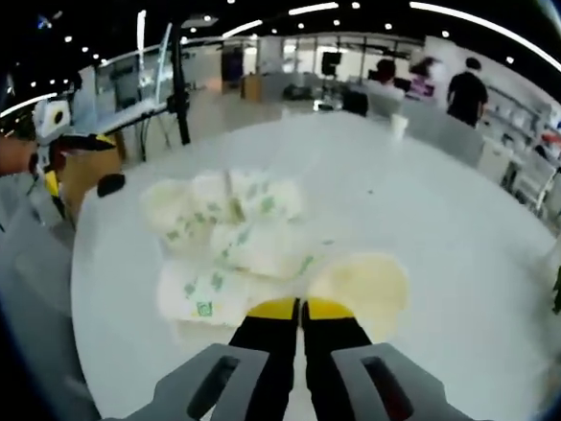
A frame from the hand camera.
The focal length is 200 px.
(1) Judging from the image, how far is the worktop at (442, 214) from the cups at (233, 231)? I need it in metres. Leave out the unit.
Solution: 0.407
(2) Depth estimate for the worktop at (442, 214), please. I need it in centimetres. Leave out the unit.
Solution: 33.0
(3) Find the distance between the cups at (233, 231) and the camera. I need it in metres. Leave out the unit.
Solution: 0.223
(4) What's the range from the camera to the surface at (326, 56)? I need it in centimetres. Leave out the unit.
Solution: 352.4
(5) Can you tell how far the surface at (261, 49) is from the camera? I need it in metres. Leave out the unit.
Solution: 4.371
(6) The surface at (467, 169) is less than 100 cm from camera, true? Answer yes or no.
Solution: yes
